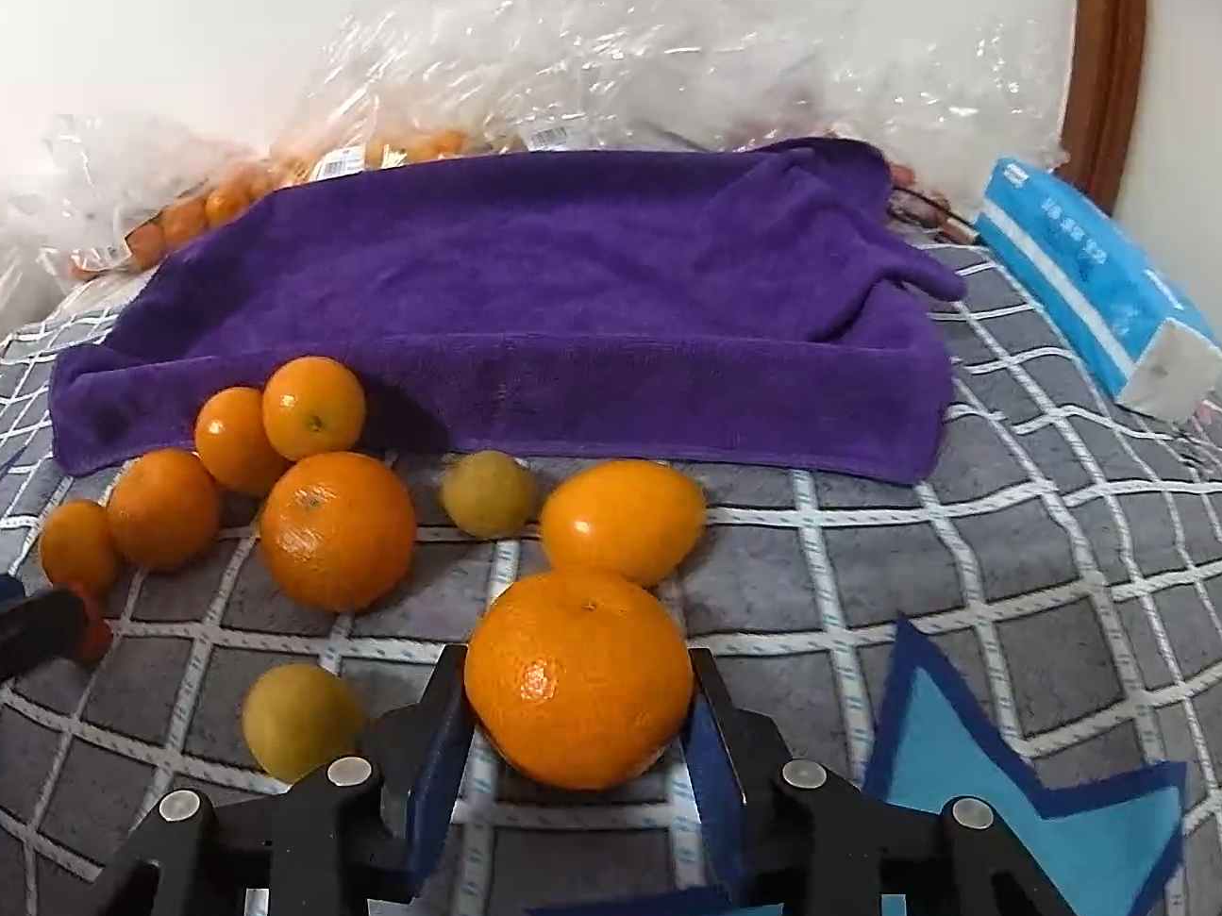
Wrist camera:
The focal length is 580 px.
Query: To bring the grey cloth at pixel (1062,598) to the middle of the view, should the viewport pan right or left?
Result: Right
Query: If only the right half of the picture were kept, would the part of the grey cloth at pixel (1062,598) be cropped out?
Result: No
